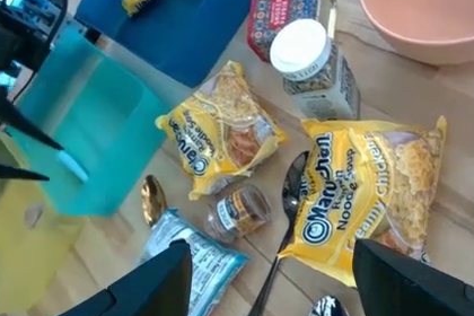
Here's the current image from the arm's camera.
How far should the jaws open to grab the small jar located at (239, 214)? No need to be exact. About 4 cm.
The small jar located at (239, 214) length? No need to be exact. About 7 cm.
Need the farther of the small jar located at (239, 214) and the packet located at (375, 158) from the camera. The small jar.
